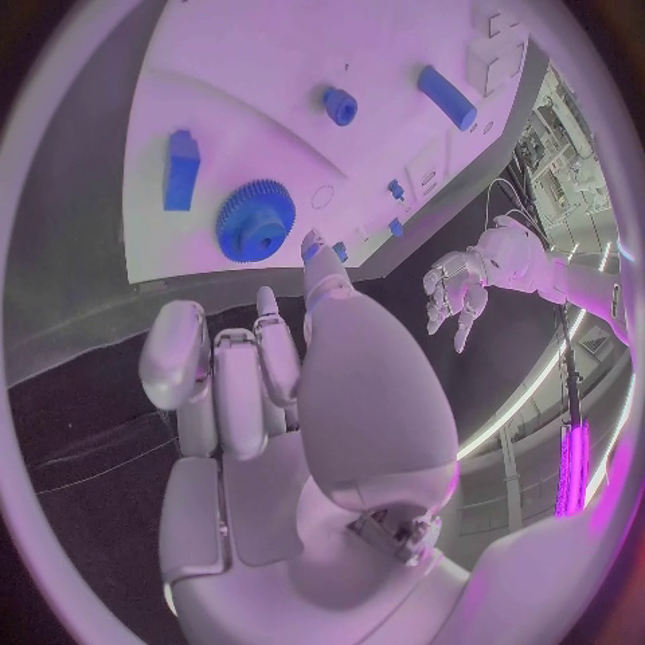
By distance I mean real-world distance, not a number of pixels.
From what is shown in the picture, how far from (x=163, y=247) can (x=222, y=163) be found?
0.062 meters

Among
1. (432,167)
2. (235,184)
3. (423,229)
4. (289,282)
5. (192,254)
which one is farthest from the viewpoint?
(423,229)

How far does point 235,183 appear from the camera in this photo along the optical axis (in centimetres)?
9.3

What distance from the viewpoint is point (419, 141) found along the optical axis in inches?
5.22

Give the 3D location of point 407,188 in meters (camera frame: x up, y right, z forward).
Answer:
(0.148, 0.127, 0.207)

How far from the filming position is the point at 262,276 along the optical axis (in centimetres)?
21.0

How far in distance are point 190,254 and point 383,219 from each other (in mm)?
263

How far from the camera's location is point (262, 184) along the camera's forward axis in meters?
0.100

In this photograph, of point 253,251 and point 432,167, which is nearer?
point 253,251

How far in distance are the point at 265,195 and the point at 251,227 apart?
0.061ft

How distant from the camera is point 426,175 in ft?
0.594

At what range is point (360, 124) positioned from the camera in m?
0.085

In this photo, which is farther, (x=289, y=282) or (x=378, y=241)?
(x=378, y=241)

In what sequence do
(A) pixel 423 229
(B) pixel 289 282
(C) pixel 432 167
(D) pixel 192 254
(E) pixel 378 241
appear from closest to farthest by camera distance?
(D) pixel 192 254, (C) pixel 432 167, (B) pixel 289 282, (E) pixel 378 241, (A) pixel 423 229

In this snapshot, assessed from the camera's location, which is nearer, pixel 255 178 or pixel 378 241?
pixel 255 178

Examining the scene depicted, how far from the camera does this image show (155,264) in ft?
0.318

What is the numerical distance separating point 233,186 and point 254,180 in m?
0.014

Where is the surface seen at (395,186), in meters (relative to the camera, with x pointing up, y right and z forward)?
(0.128, 0.093, 0.178)

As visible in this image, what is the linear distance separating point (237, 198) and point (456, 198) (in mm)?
542

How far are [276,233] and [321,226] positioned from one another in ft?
0.281

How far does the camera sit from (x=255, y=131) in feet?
0.237

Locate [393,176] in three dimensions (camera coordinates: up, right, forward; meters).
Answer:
(0.133, 0.088, 0.171)

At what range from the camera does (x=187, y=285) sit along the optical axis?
0.141 meters
